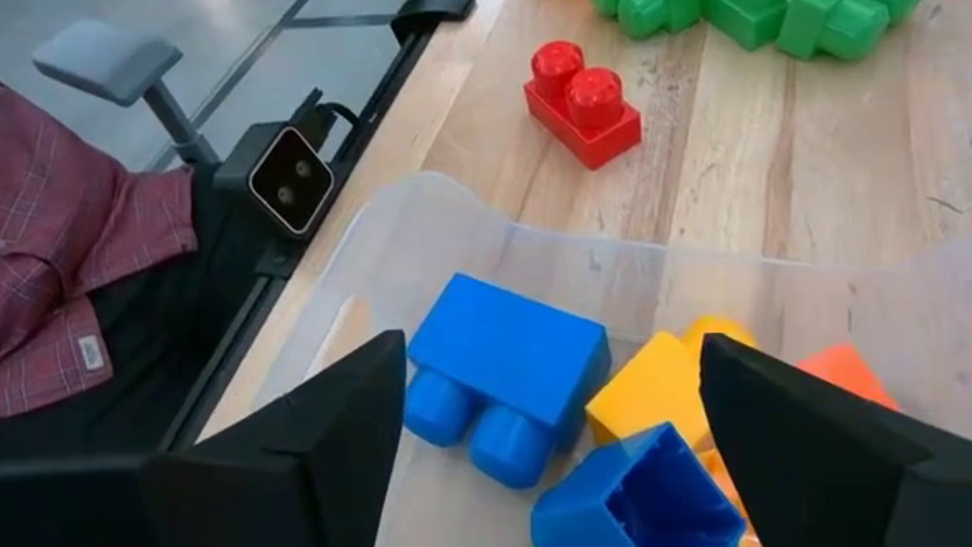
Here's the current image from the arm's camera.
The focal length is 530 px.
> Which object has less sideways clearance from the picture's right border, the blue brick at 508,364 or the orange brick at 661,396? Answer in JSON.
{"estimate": "the orange brick"}
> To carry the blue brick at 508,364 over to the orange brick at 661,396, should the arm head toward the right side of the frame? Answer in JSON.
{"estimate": "yes"}
